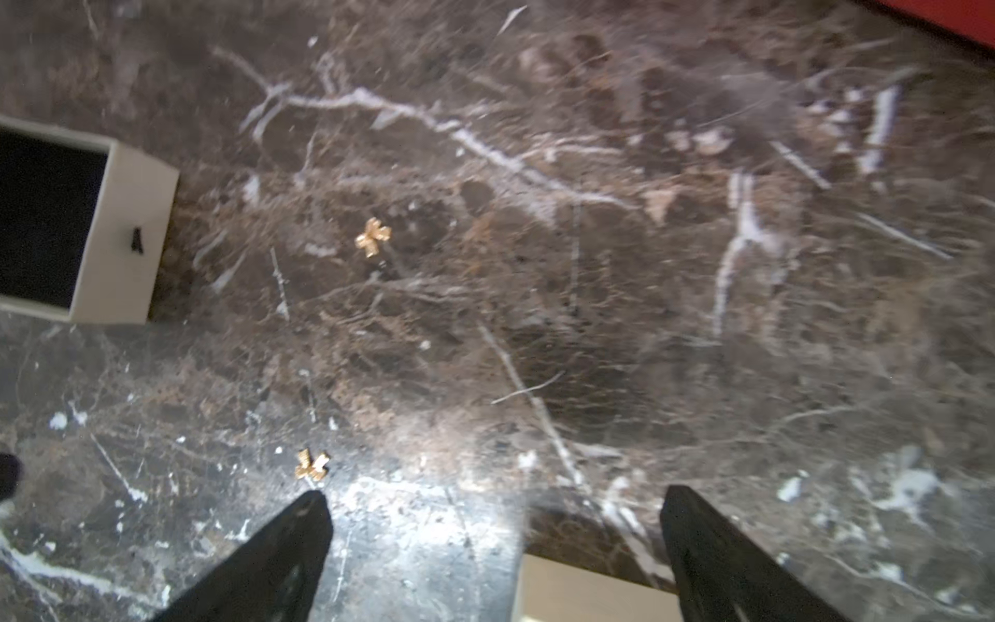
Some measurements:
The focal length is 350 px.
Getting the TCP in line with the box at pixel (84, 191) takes 0.18 metres to the left and 0.06 metres up.
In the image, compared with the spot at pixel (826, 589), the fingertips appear higher.
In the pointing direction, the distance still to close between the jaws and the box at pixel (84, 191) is 0.09 metres.
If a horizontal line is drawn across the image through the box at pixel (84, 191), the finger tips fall below it.
